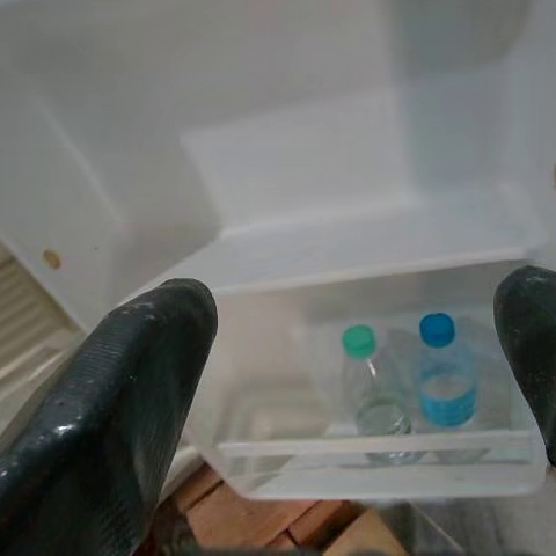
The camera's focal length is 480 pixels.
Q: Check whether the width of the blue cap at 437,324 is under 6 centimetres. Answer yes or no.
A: Yes.
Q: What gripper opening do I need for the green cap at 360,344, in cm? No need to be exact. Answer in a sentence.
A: The estimated width of the green cap at 360,344 is 3 centimetres.
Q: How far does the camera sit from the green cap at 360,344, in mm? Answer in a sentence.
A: Measured from the camera, the green cap at 360,344 is 427 millimetres away.
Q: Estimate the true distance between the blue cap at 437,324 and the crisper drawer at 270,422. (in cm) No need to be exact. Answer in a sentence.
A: The vector from the blue cap at 437,324 to the crisper drawer at 270,422 has a length of 25 centimetres.
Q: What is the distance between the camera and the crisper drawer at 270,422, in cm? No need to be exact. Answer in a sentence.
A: The crisper drawer at 270,422 is at a depth of 56 centimetres.
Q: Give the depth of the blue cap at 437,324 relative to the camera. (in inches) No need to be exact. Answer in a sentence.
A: The camera sees the blue cap at 437,324 at a depth of 16 inches.
